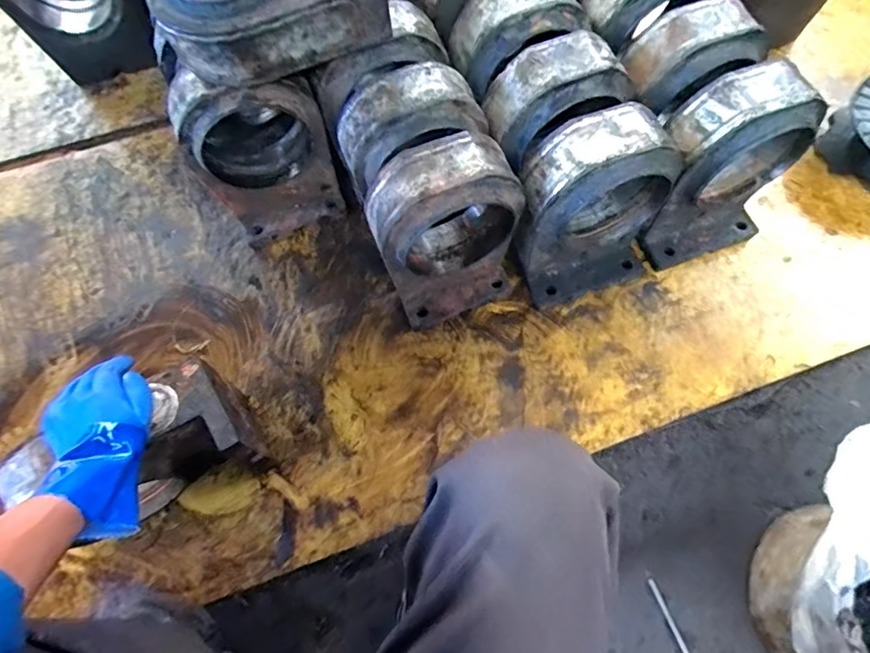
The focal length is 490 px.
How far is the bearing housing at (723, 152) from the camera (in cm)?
81.3
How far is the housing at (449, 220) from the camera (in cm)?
78.1
